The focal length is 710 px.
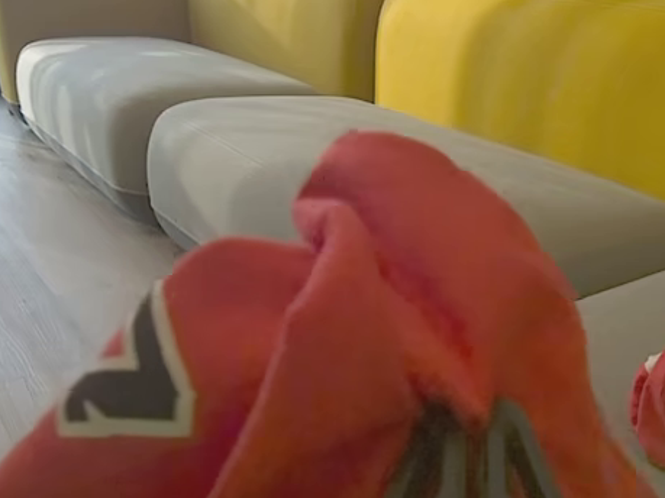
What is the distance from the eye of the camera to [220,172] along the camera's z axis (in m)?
1.450

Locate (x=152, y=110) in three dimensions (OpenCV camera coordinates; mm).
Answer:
(-410, -319, 1858)

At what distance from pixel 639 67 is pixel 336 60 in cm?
100.4

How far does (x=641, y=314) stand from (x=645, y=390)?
0.217m

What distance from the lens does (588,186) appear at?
116.2cm

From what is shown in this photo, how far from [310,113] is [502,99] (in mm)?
411

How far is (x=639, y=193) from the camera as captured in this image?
1148 millimetres

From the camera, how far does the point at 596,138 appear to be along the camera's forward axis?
1.330m

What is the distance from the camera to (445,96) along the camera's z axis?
5.617ft

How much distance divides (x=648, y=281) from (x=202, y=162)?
985 millimetres

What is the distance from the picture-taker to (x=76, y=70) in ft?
7.334

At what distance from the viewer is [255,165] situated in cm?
135.1

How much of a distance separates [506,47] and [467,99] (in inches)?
6.15

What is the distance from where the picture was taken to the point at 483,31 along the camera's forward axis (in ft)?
5.226

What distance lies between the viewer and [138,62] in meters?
2.149

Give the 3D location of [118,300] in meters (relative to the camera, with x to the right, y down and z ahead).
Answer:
(-0.427, 0.111, 1.576)

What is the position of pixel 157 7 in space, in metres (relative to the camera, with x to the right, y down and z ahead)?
(-0.623, -0.879, 2.939)
